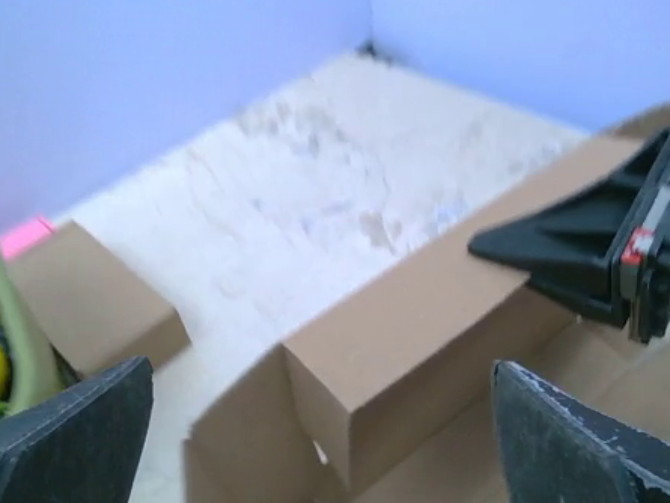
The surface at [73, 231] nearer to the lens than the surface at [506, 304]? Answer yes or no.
no
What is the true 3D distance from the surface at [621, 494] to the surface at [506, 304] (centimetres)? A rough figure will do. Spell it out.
twenty-four centimetres
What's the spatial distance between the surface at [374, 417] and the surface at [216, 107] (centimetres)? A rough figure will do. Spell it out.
sixty-one centimetres
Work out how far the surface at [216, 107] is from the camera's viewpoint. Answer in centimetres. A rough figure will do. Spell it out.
eighty centimetres
